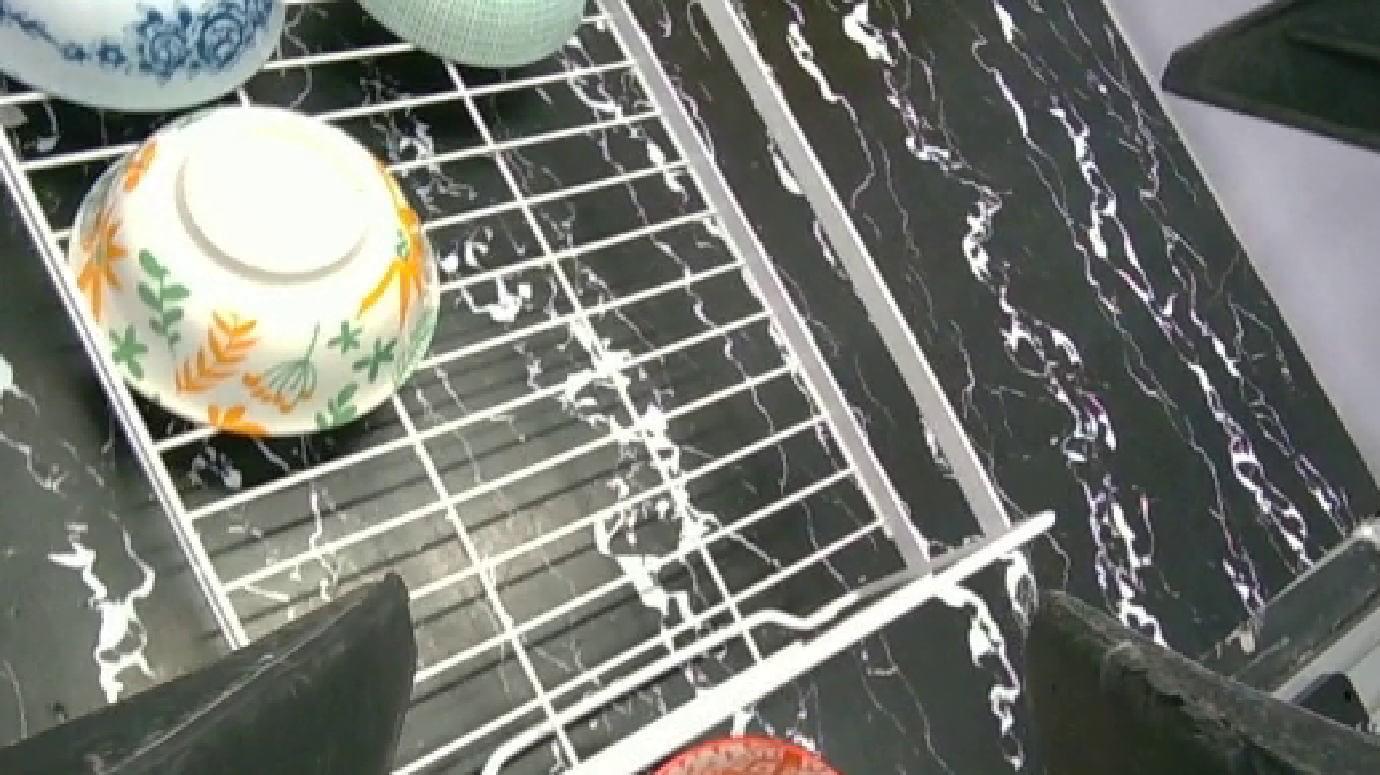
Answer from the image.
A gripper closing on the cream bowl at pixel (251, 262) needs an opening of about 0.105 metres.
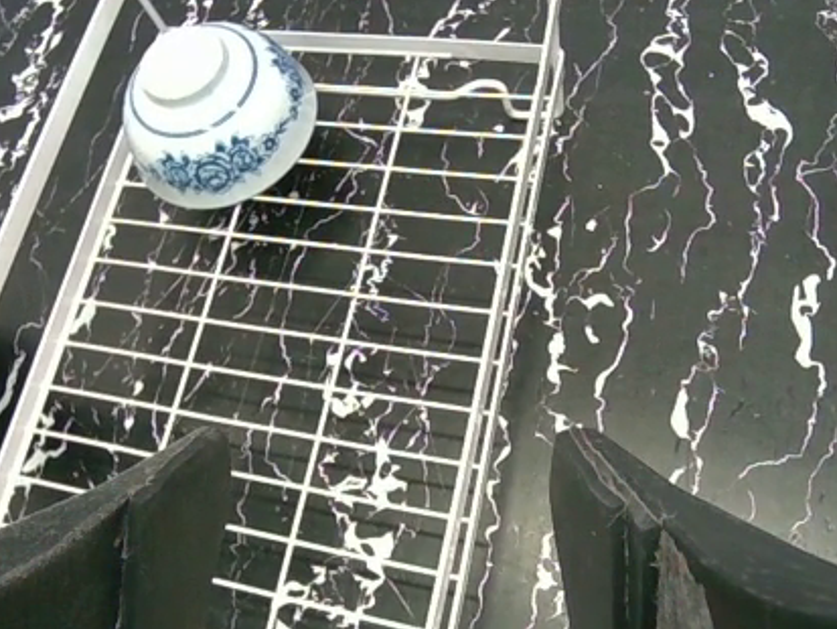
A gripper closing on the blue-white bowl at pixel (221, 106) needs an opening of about 0.102 metres.
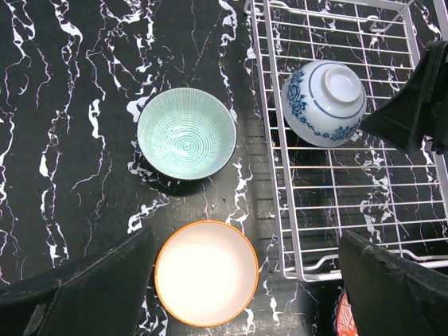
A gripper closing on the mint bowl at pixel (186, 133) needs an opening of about 0.109 metres.
